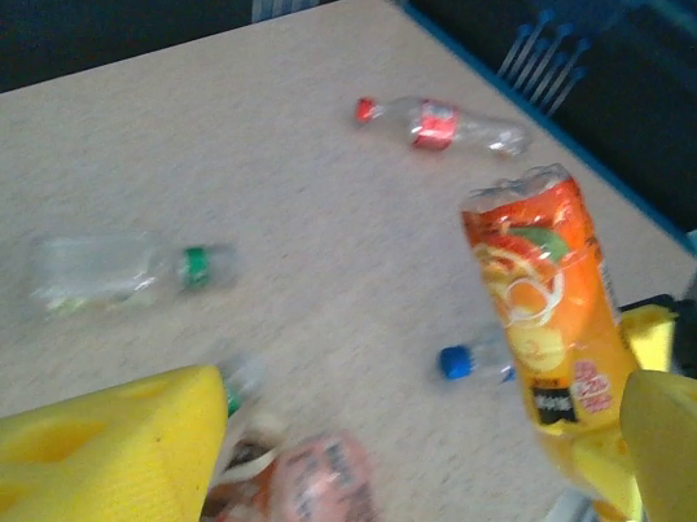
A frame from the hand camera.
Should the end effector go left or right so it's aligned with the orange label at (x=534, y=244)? The orange label at (x=534, y=244)? right.
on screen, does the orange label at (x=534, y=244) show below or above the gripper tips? In the image, the orange label at (x=534, y=244) is above the gripper tips.
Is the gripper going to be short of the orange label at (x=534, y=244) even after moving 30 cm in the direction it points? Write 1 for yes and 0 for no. 0
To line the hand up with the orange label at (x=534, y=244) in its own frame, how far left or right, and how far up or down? Move 5.2 cm right and 4.7 cm down.
